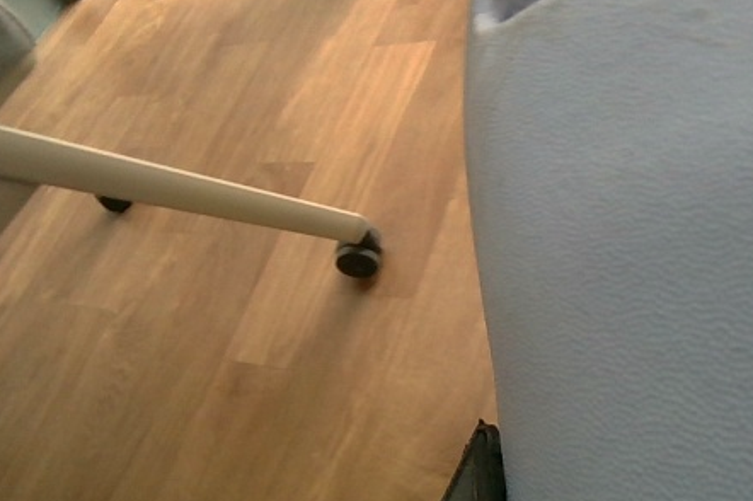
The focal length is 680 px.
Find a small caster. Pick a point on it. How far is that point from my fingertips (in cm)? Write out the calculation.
Where the fingertips would meet: pixel (510, 445), depth ≈ 10.2 cm
Small caster: pixel (358, 259), depth ≈ 74.1 cm
Ahead = object depth − fingertip depth = 74.1 − 10.2 = 63.9 cm
Right of the fingertips ≈ -10.9 cm
Down from the fingertips ≈ -6.8 cm
Total distance = √(ahead² + right² + down²) = √(63.9² + (-10.9)² + (-6.8)²) = 65.2 cm
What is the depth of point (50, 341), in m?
0.940
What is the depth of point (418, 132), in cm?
84.6
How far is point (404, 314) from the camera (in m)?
0.718
